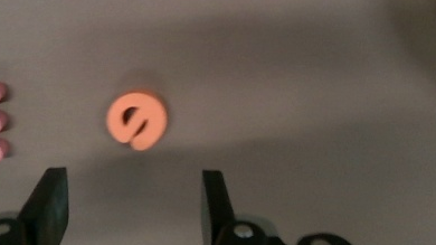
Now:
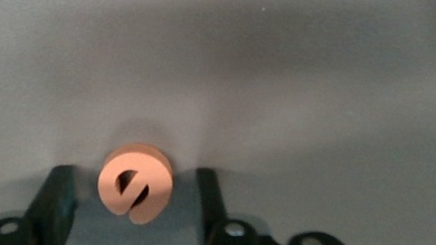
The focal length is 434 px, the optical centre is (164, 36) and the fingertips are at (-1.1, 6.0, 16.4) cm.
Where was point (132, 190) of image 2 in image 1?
[134, 122]
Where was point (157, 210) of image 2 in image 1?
[153, 140]
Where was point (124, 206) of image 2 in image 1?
[127, 135]
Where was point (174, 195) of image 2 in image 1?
[167, 130]
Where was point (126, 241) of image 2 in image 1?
[128, 170]
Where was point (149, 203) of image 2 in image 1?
[147, 133]
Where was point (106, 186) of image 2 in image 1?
[113, 119]
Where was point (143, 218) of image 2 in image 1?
[142, 146]
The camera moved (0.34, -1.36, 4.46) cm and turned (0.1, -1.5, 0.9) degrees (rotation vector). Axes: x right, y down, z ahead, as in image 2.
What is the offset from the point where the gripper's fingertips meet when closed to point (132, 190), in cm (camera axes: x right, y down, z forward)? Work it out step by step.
In image 1: (134, 122)
Lens distortion: small
Without the rotation = (134, 122) rotated by (-0.1, 1.5, -0.9) degrees = (147, 123)
Disparity in y = 123 - 190 = -67 px
Pixels from centre = 123 - 36 = 87 px
Depth = (focal length * move down - pixels from centre * move ahead) / disparity = (434 * (-1.36) - 87 * 4.46) / (-67) = (-590.24 - 388.02) / (-67) = -978.26 / (-67) = 14.6 cm
Right of the camera = (x - centre x) * depth / focal length = (132 - 164) * 14.6 / 434 = -1.1 cm
Down from the camera = (y - centre y) * depth / focal length = (190 - 36) * 14.6 / 434 = 5.2 cm
Offset = (right, down, depth) - fingertips = (-1.1, 5.2, 14.6) - (-1.1, 6.0, 16.4) = (0.0, -0.8, -1.8) cm
Between the fingers? yes
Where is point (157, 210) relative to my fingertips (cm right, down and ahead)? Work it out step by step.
In image 1: (153, 140)
Lens distortion: small
Without the rotation = (153, 140) rotated by (-0.1, 1.5, -0.9) degrees = (166, 141)
Disparity in y = 141 - 210 = -69 px
Pixels from centre = 141 - 36 = 105 px
Depth = (focal length * move down - pixels from centre * move ahead) / disparity = (434 * (-1.36) - 105 * 4.46) / (-69) = (-590.24 - 468.3) / (-69) = -1058.54 / (-69) = 15.3 cm
Right of the camera = (x - centre x) * depth / focal length = (157 - 164) * 15.3 / 434 = -0.2 cm
Down from the camera = (y - centre y) * depth / focal length = (210 - 36) * 15.3 / 434 = 6.1 cm
Offset = (right, down, depth) - fingertips = (-0.2, 6.1, 15.3) - (-1.1, 6.0, 16.4) = (0.9, 0.1, -1.1) cm
Between the fingers? yes
